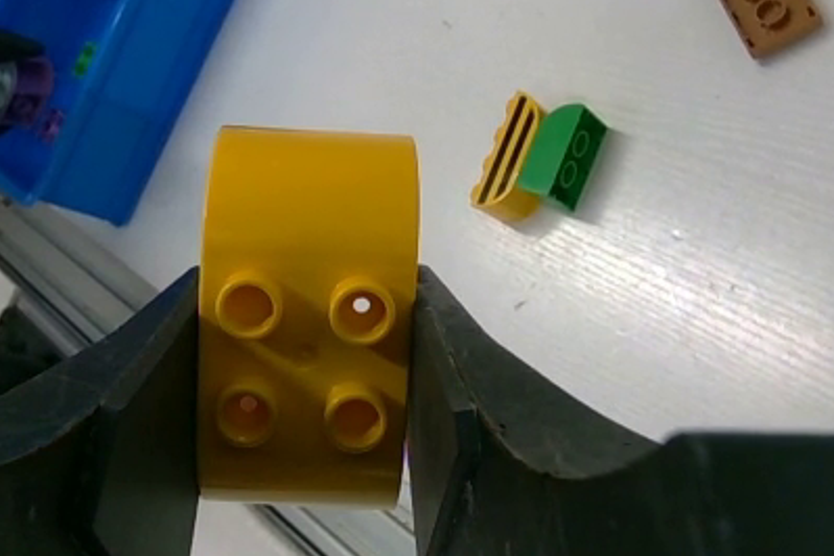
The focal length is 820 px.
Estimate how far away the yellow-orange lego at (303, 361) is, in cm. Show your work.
True span ≈ 5.7 cm
Edges: (296, 500), (316, 133)
Span in pixels = sqrt((316 - 296)^2 + (500 - 133)^2) = 368 px
Depth = focal length * true span / span in pixels = 820 * 5.7 / 368 = 12.7 cm
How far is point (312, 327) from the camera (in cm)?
12.0
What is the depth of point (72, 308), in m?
0.649
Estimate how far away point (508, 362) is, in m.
0.097
